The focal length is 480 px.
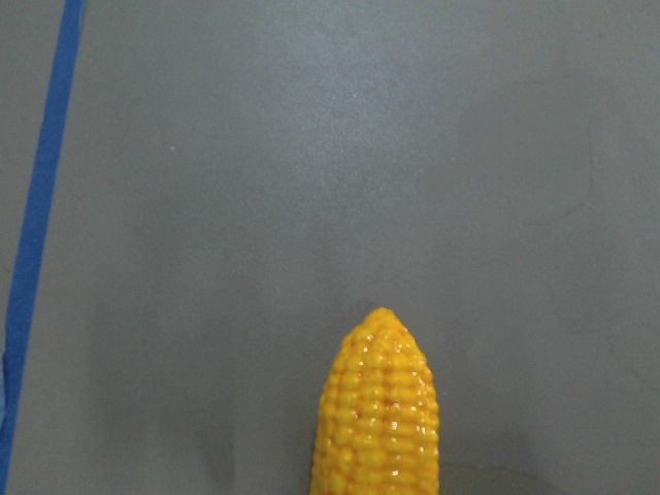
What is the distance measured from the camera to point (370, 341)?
0.159 m

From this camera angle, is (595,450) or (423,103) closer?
(595,450)

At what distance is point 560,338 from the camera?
189mm

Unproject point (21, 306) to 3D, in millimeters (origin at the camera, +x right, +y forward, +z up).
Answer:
(-118, 182, -23)

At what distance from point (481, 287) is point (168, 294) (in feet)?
0.410

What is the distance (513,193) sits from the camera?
0.675 ft

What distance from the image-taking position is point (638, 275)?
0.650 feet

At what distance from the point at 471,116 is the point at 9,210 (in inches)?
7.88

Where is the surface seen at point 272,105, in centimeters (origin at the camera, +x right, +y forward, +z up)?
(-2.6, 21.2, 6.2)

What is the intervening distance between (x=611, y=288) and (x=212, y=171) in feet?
0.567

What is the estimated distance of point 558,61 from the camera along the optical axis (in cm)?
22.4

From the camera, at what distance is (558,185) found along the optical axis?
20.6 centimetres

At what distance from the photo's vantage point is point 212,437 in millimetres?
174

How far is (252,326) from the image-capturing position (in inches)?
7.28

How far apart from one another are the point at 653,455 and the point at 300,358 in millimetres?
139

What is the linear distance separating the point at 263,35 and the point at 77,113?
0.089 m

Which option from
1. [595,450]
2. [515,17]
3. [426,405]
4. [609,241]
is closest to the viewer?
[426,405]

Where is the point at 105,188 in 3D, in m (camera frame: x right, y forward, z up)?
(-0.093, 0.198, 0.024)

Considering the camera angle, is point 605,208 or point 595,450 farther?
point 605,208

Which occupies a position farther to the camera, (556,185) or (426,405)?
(556,185)

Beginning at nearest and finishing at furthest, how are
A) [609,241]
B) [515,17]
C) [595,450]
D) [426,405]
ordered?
[426,405] → [595,450] → [609,241] → [515,17]

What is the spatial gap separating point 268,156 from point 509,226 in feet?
0.351

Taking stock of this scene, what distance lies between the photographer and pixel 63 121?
0.672 ft
